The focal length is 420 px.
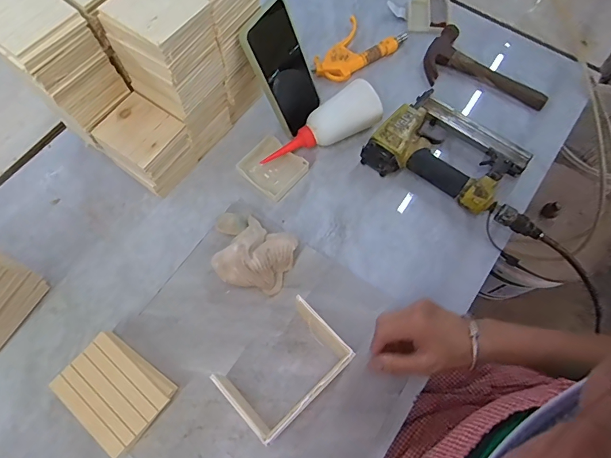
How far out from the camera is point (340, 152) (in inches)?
23.36

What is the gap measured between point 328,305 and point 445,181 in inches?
8.88

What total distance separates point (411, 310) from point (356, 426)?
147mm

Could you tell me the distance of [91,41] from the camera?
1.408 ft

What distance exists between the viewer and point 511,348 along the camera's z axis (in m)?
0.409

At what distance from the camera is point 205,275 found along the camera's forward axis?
1.684ft

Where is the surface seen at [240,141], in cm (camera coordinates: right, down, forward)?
(-9.4, -12.7, 60.1)

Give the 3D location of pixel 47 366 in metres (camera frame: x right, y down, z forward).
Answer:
(-0.301, 0.160, 0.486)

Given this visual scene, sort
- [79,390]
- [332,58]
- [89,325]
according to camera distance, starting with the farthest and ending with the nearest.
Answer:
[332,58]
[89,325]
[79,390]

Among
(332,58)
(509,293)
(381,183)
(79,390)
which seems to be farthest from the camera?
(509,293)

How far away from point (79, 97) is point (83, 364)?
0.288 meters

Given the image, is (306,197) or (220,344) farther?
(306,197)

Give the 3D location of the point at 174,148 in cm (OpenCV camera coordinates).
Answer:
(-15.8, -9.7, 50.1)

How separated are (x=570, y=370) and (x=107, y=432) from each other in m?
0.460

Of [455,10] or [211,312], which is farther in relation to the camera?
[455,10]

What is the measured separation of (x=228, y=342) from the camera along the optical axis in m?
0.486

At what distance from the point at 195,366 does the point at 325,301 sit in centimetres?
16.7

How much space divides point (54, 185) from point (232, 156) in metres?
0.244

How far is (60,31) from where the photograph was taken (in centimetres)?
40.6

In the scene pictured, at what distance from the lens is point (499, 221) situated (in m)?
0.535

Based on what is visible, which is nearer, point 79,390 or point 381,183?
point 79,390

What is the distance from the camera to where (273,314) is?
1.639 ft

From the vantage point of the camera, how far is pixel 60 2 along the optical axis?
1.361 feet
